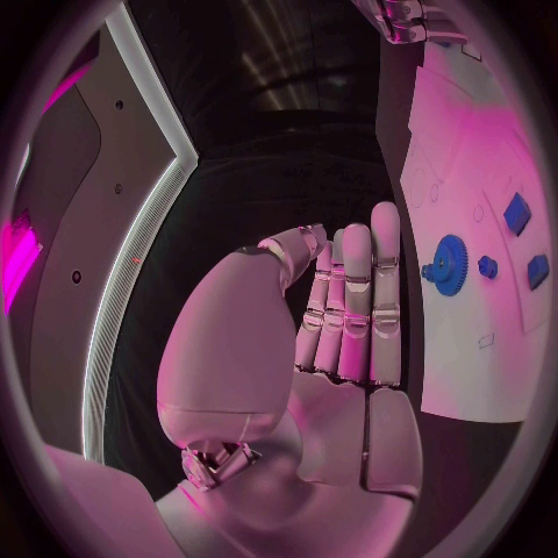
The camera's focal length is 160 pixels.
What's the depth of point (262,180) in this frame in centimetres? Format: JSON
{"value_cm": 93.4}
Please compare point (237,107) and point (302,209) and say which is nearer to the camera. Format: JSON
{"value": "point (302,209)"}
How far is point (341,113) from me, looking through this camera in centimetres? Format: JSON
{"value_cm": 84.9}
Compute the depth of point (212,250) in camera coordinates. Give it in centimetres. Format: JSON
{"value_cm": 85.8}
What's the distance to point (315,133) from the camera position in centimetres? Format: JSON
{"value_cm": 97.1}
